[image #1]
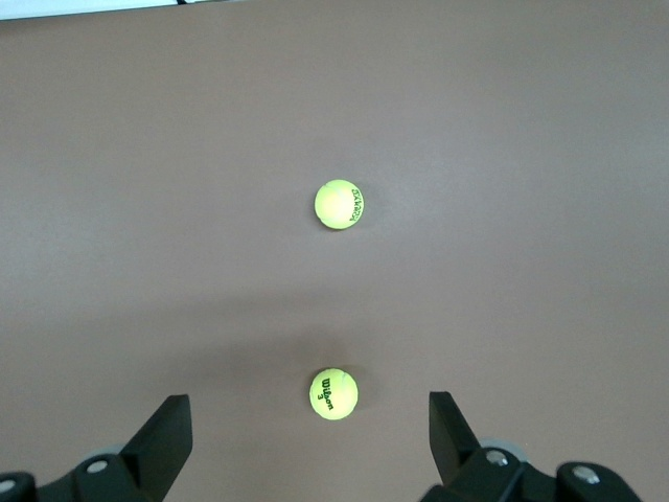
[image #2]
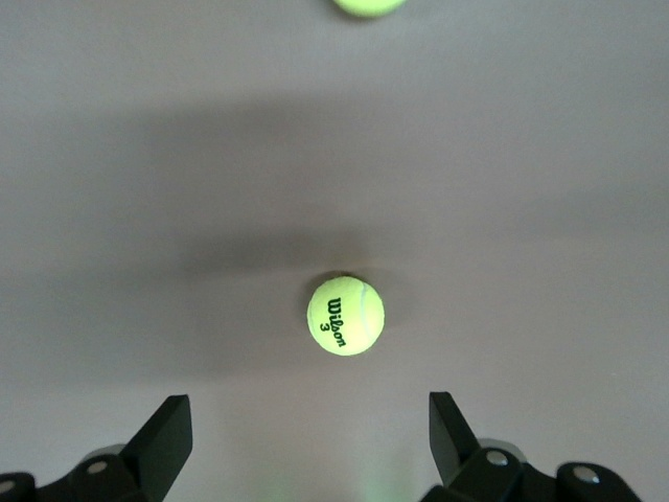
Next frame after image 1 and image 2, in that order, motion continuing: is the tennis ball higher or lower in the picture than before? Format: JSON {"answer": "lower"}
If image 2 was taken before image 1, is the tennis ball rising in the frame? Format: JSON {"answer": "yes"}
